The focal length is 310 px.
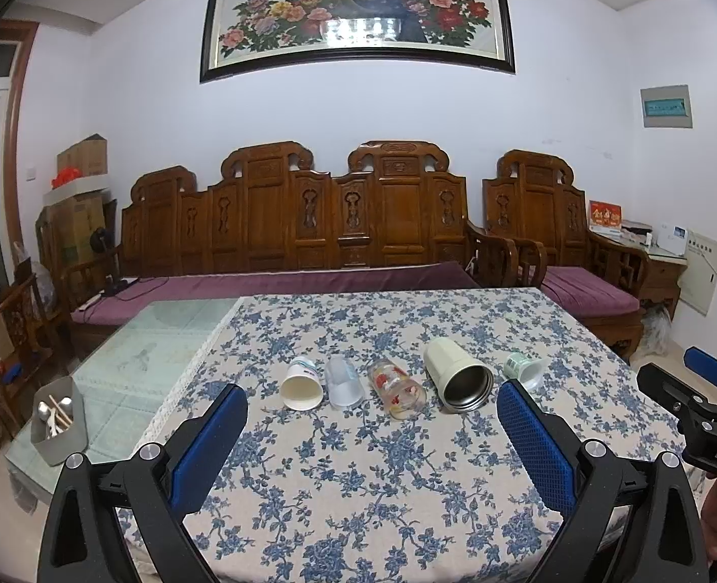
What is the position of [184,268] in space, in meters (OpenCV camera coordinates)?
(-1.023, -0.136, 1.619)

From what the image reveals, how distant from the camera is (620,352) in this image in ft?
3.58

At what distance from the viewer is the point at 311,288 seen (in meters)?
1.32

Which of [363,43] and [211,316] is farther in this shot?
[363,43]

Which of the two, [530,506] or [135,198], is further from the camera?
[135,198]

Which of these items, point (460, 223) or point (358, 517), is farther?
point (460, 223)

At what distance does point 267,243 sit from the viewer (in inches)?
62.67

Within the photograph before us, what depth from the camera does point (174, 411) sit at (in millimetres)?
469

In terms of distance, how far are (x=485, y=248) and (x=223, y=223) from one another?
1.34 m

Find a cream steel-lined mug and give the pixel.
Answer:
[457,375]

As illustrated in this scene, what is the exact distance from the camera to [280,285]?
137.5cm

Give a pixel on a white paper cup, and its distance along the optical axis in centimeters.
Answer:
(301, 383), 48.1 centimeters

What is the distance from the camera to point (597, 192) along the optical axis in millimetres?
1458

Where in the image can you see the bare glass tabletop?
(136,357)

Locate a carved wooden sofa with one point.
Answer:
(292, 226)

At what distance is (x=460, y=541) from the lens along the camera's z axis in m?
0.26

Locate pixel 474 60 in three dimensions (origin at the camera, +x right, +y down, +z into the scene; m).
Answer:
(0.628, -1.296, 1.295)

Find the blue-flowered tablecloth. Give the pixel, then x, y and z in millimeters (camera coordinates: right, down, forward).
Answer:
[373, 483], at (18, 251, 351)

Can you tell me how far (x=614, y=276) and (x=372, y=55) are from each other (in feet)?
5.76

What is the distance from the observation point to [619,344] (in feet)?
3.56

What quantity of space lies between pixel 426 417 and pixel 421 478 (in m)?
0.12

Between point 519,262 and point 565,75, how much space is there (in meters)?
1.40

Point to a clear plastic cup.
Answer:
[342,383]
